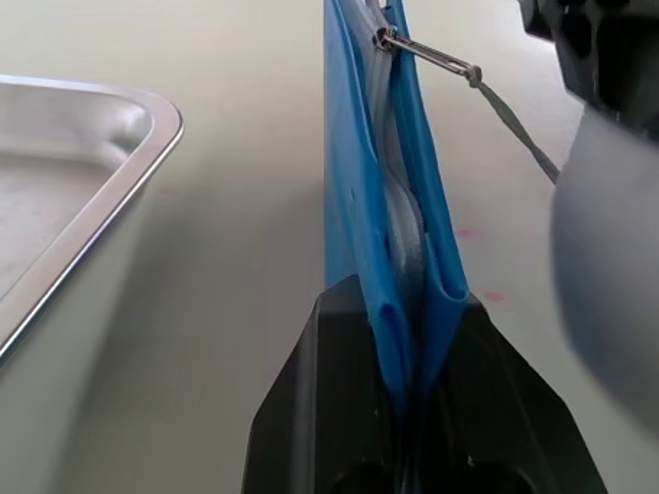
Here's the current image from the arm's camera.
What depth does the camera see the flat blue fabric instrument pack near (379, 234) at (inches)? 2.9 inches
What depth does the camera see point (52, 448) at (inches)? 5.6 inches
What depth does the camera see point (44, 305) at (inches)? 5.8 inches
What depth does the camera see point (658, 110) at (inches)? 3.3 inches
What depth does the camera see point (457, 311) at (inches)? 2.7 inches
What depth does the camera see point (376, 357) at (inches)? 2.7 inches
